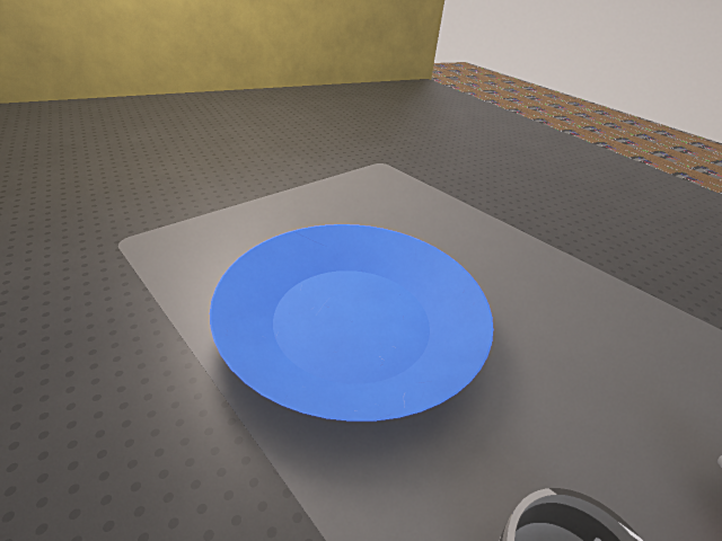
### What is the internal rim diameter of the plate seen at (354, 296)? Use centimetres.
21.5 centimeters

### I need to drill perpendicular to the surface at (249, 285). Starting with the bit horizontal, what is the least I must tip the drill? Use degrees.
60 degrees

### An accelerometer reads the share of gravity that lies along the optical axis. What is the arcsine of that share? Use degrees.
38 degrees

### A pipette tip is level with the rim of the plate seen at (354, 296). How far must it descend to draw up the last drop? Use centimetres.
2.5 centimeters

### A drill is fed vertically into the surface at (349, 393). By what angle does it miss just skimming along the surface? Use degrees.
60 degrees

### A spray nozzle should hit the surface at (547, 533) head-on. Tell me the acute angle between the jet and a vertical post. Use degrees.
73 degrees

